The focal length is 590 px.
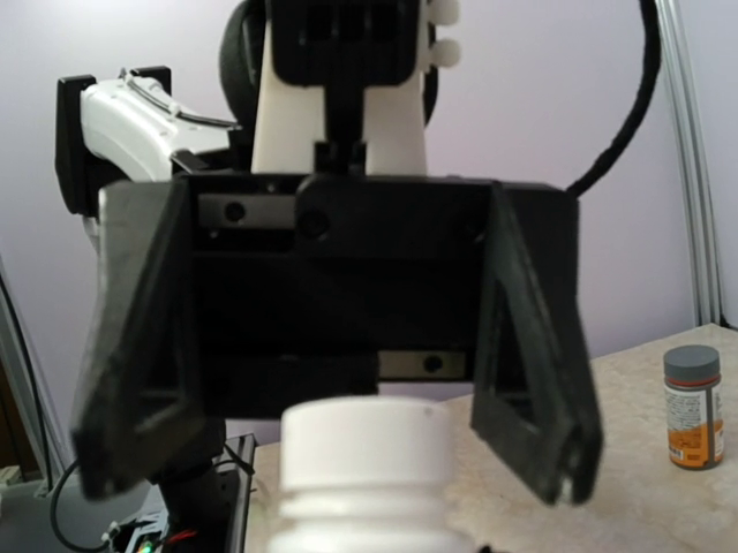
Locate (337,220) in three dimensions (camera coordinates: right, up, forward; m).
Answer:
(-0.006, 0.014, 0.144)

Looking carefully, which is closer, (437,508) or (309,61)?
(437,508)

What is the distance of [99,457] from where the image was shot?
0.262ft

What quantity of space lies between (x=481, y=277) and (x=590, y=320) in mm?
776

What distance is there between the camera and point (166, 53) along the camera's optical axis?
0.72 metres

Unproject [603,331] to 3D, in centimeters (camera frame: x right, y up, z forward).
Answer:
(37.0, -8.3, 86.5)

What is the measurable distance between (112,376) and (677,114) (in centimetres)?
93.7

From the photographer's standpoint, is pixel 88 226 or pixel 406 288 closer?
pixel 406 288

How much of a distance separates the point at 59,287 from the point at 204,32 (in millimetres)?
394

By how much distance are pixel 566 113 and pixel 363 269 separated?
75.1cm

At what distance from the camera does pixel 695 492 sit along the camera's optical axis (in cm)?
46.1

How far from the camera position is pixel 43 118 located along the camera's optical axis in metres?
0.71

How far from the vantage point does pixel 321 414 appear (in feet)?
0.28

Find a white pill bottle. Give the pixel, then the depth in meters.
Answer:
(366, 472), 0.080 meters

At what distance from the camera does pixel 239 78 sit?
24.0 cm

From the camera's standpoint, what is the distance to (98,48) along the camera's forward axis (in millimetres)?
708

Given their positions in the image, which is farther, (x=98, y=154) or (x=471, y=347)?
(x=98, y=154)

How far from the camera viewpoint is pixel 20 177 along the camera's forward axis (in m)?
0.72
